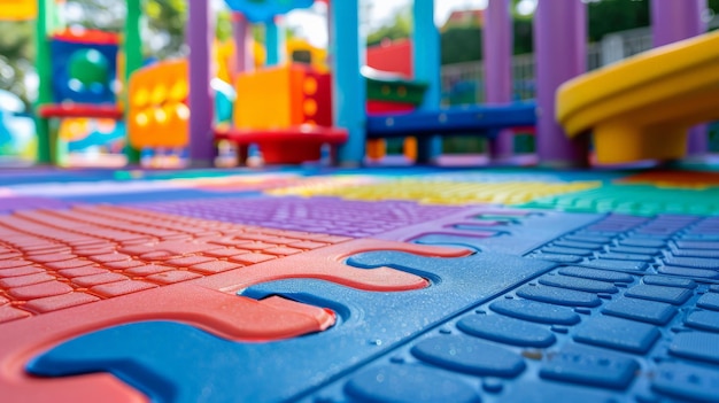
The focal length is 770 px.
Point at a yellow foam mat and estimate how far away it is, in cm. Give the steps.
Pixel: (442, 192)
Edges: (268, 192), (601, 183)
Size in the image = √((601 - 268)² + (192 - 183)²) = 333 px
True size ≈ 80.6 cm
Depth = focal length · true size / size in the image = 770 · 80.6 / 333 = 186.4 cm
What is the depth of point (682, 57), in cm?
179.6
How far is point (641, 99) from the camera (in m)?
1.913
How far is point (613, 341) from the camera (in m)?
1.118
